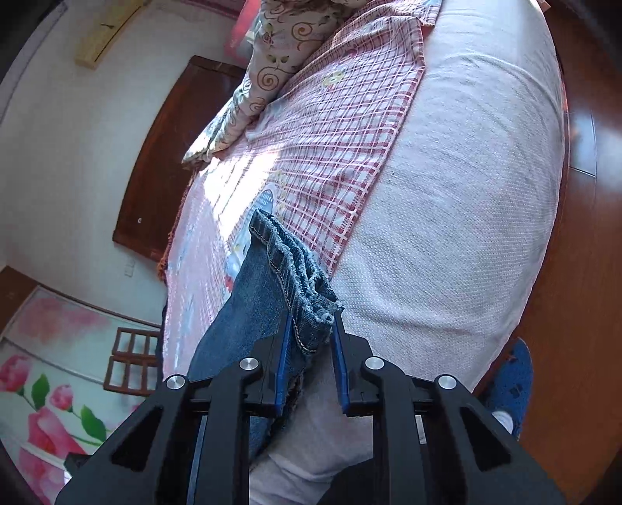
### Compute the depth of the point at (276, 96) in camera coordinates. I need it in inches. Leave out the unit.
17.2

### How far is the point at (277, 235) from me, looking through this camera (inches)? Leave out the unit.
6.6

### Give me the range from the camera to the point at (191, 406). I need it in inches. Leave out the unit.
2.4

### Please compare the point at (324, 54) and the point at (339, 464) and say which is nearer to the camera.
point at (339, 464)

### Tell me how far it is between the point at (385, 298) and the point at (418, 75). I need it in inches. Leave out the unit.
5.9

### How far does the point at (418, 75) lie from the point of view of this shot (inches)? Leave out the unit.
4.5

